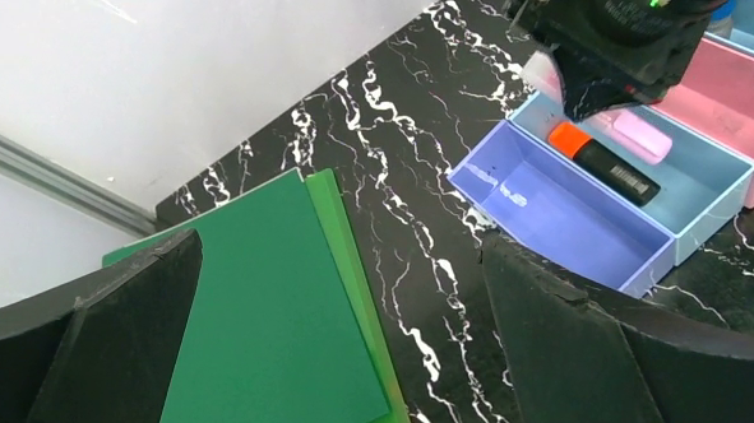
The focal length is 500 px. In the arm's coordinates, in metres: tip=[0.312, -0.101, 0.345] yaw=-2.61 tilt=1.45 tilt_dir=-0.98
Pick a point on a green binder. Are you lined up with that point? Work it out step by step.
Green binder: pixel (276, 380)
Where the gripper would land, going straight down: (541, 401)
Error right in the image: about -0.241 m
Error up in the image: about 0.032 m
Image right, in the arm's axes = (cos(yaw), sin(yaw)) = (cos(-2.61), sin(-2.61)) = (-0.862, -0.507)
Image up, in the arm's axes = (-sin(yaw), cos(yaw)) = (0.507, -0.862)
Move = error right * image right + error up * image up = -0.241 * (-0.862, -0.507) + 0.032 * (0.507, -0.862) = (0.224, 0.095) m
New position = tip + move = (0.312, -0.101) + (0.224, 0.095) = (0.536, -0.006) m
Length of the move = sqrt(0.224^2 + 0.095^2) = 0.243 m
Lined up (within 0.02 m)? 0.243 >= 0.02, so no
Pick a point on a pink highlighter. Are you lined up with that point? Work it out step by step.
Pink highlighter: pixel (621, 125)
Where the gripper would land, going straight down: (541, 401)
Error right in the image: about 0.112 m
Error up in the image: about 0.183 m
Image right, in the arm's axes = (cos(yaw), sin(yaw)) = (cos(-2.61), sin(-2.61)) = (-0.862, -0.507)
Image up, in the arm's axes = (-sin(yaw), cos(yaw)) = (0.507, -0.862)
Move = error right * image right + error up * image up = 0.112 * (-0.862, -0.507) + 0.183 * (0.507, -0.862) = (-0.004, -0.215) m
New position = tip + move = (0.312, -0.101) + (-0.004, -0.215) = (0.308, -0.316) m
Length of the move = sqrt((-0.004)^2 + (-0.215)^2) = 0.215 m
Lined up (within 0.02 m)? 0.215 >= 0.02, so no
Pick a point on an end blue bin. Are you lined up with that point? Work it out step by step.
End blue bin: pixel (537, 195)
Where the gripper would land, going straight down: (541, 401)
Error right in the image: about 0.033 m
Error up in the image: about 0.180 m
Image right, in the arm's axes = (cos(yaw), sin(yaw)) = (cos(-2.61), sin(-2.61)) = (-0.862, -0.507)
Image up, in the arm's axes = (-sin(yaw), cos(yaw)) = (0.507, -0.862)
Move = error right * image right + error up * image up = 0.033 * (-0.862, -0.507) + 0.180 * (0.507, -0.862) = (0.063, -0.172) m
New position = tip + move = (0.312, -0.101) + (0.063, -0.172) = (0.375, -0.273) m
Length of the move = sqrt(0.063^2 + (-0.172)^2) = 0.183 m
Lined up (within 0.02 m)? 0.183 >= 0.02, so no
